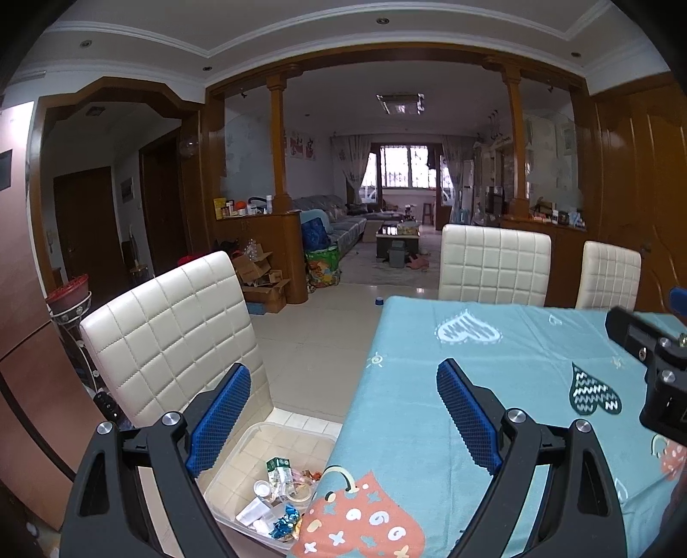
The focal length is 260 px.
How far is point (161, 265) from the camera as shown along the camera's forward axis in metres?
2.943

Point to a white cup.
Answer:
(253, 513)

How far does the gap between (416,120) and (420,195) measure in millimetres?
1573

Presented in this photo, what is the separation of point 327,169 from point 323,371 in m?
4.679

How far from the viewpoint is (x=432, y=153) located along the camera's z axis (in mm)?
4815

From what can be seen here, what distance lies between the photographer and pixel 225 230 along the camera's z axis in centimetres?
237.3

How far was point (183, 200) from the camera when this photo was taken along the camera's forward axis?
226.6 centimetres

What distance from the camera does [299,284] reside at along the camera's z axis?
247.5cm

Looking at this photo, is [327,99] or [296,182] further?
[296,182]

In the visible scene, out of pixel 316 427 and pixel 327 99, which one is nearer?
pixel 316 427

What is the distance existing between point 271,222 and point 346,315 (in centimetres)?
105.3

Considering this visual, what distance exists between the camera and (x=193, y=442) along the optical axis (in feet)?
0.204

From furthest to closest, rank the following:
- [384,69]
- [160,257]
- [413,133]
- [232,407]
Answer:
[413,133] → [160,257] → [384,69] → [232,407]

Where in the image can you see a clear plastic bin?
(241, 455)

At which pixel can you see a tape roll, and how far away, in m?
(301, 494), 0.438 m

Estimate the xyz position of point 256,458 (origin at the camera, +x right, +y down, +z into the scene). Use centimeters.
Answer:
(-23.5, 44.7, 57.7)

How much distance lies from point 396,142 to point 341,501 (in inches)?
227.43

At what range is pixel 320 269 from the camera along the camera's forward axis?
9.040ft

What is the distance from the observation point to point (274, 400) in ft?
4.468

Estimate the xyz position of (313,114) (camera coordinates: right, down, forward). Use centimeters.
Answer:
(-53.5, -312.5, 388.7)
